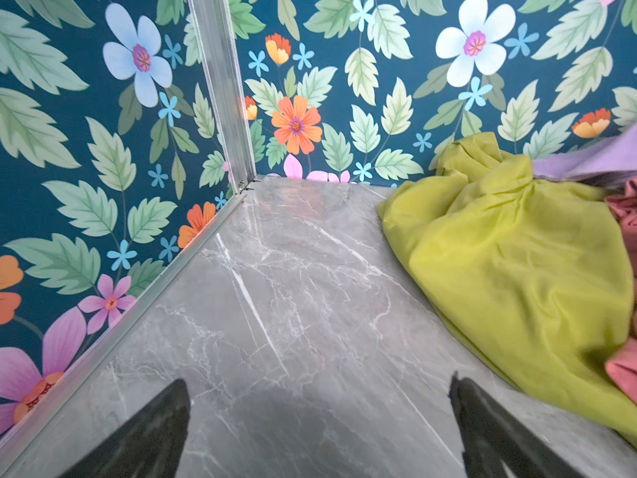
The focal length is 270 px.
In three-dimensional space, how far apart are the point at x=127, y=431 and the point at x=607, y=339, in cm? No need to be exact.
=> Roughly 26 cm.
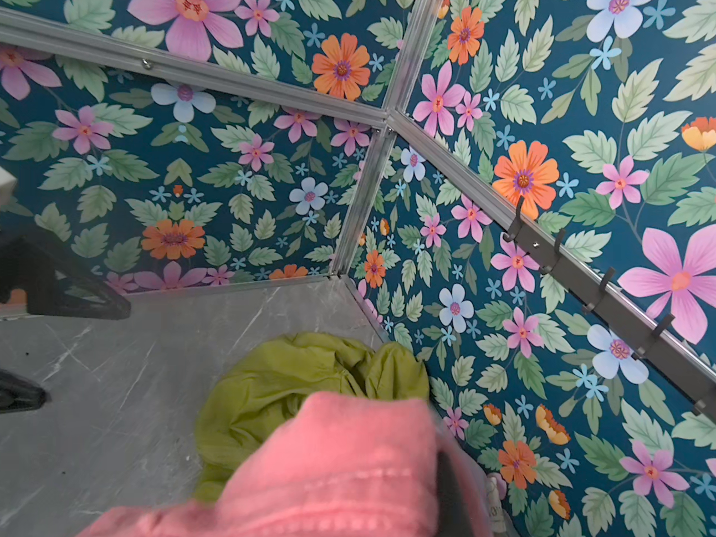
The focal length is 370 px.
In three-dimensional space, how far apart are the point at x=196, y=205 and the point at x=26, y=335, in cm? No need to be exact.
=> Roughly 30 cm.
